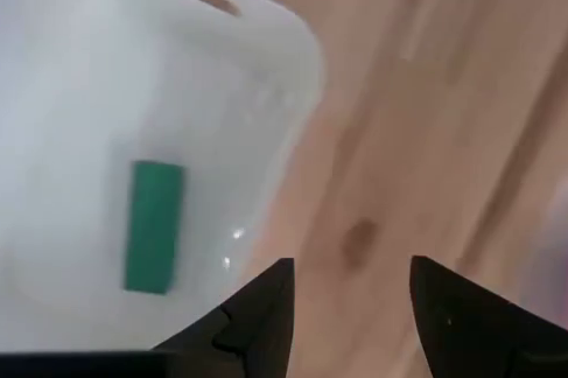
Estimate the straight-line distance from the gripper tips to the green bar block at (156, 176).
[A] 3.6 cm
[B] 7.4 cm
[C] 1.8 cm
[D] 15.1 cm
[D]
